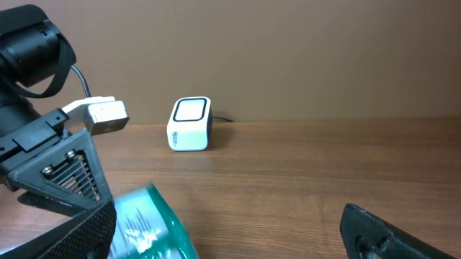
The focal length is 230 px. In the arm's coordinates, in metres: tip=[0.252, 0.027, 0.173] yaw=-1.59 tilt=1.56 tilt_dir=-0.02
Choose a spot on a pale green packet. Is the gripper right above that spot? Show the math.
Pale green packet: at (151, 237)
Going straight down, the gripper lands: below the picture
Gap right in the picture ≈ -0.090 m
Gap up in the picture ≈ 0.097 m
Picture right, in the arm's axes = (cos(yaw), sin(yaw)) = (cos(-1.59), sin(-1.59)) = (-0.019, -1.000)
Picture up, in the arm's axes = (-sin(yaw), cos(yaw)) = (1.000, -0.019)
Move = gap right × picture right + gap up × picture up = -0.090 × (-0.019, -1.000) + 0.097 × (1.000, -0.019) = (0.099, 0.088) m
New position = tip + move = (0.252, 0.027) + (0.099, 0.088) = (0.351, 0.115) m
Length of the move = √(0.099² + 0.088²) = 0.132 m
Lined up (within 0.02 m)? 0.132 ≥ 0.02, so no
